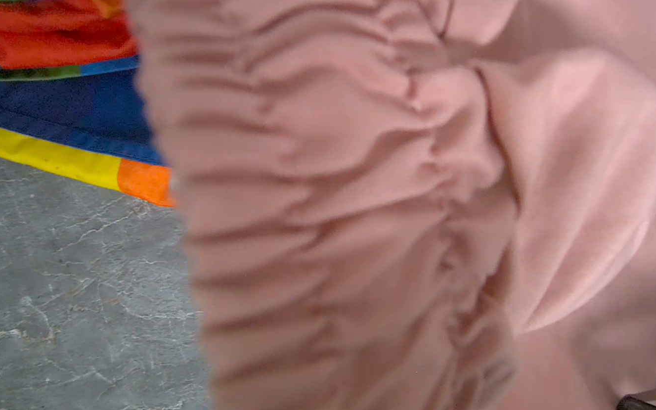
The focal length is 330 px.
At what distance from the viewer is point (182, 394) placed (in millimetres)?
227

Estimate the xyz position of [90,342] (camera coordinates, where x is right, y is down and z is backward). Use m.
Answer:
(-0.134, 0.074, -0.224)

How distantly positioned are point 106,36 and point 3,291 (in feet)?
0.499

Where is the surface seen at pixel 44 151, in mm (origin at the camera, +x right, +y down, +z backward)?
(-130, -24, -180)

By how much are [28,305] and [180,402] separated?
9.8 cm

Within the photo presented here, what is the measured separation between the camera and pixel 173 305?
8.53 inches

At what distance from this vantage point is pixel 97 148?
0.176 metres

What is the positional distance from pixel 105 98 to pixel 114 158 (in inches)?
1.15

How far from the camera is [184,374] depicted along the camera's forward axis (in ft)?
0.737

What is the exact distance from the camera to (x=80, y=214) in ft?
0.689

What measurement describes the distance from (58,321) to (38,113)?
111 millimetres

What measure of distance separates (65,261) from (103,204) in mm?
38

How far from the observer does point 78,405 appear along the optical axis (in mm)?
232

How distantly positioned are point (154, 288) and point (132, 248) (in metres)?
0.025

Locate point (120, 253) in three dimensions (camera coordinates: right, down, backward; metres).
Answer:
(-0.114, 0.025, -0.213)

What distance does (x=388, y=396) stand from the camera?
0.258 ft

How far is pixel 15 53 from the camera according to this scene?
0.539ft

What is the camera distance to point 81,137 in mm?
178
